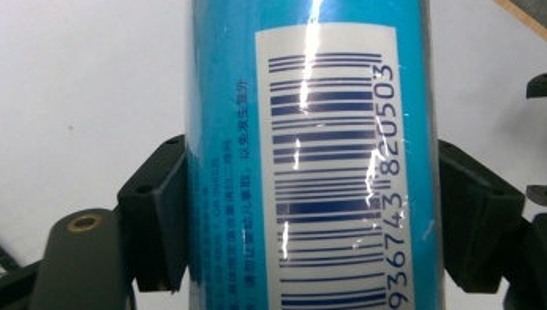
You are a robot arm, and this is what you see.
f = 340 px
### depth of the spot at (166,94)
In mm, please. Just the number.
278

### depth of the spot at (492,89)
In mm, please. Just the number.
309

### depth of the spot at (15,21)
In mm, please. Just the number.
284

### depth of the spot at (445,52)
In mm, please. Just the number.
315

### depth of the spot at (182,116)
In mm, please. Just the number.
273

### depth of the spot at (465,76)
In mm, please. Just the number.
310

